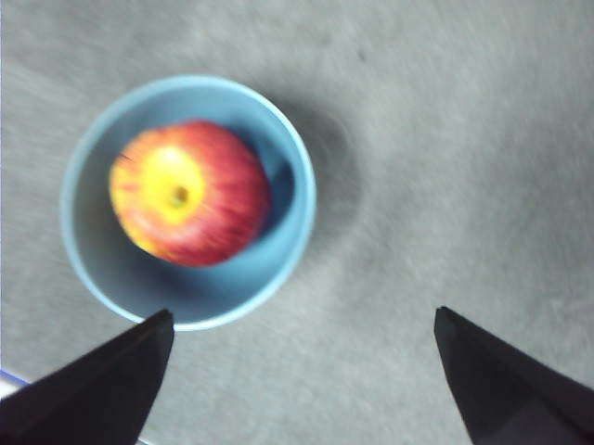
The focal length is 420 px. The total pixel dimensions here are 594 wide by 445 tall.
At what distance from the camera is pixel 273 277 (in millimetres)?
189

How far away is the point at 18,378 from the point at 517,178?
31.3 centimetres

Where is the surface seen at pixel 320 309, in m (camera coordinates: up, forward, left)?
(-0.050, 0.237, -0.009)

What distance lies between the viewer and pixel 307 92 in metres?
0.253

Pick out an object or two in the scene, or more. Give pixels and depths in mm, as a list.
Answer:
- blue bowl (279, 176): 238 mm

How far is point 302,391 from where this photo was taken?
0.232 meters

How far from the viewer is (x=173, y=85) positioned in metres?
0.202

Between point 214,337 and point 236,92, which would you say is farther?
point 214,337

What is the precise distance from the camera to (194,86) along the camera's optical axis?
0.667 feet

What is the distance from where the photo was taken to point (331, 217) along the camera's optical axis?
0.242m

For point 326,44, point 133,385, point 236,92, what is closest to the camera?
point 133,385

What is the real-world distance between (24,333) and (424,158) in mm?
260

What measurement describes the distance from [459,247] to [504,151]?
6.0cm

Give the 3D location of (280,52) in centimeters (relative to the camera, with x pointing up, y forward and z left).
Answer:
(10.4, 25.8, 1.5)

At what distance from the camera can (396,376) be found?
0.228m

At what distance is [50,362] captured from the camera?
9.83 inches

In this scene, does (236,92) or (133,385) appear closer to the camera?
(133,385)

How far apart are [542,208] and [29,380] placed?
0.312 metres
